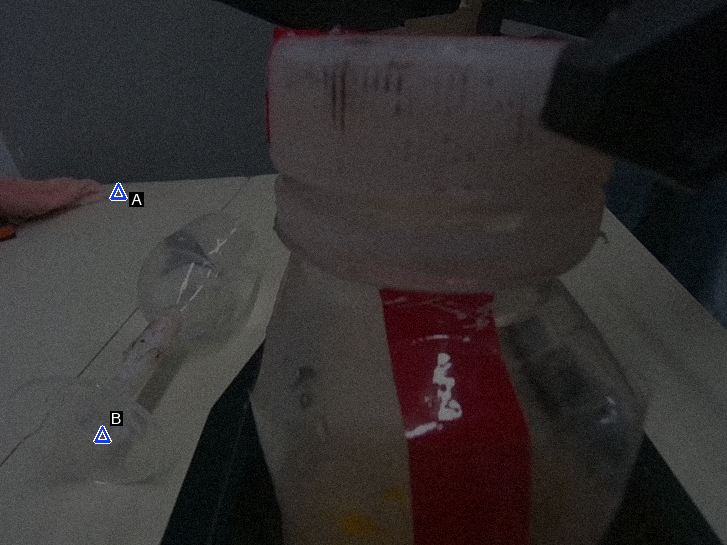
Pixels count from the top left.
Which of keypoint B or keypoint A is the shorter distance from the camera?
Keypoint B.

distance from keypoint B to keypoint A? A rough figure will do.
Looks like 490 mm.

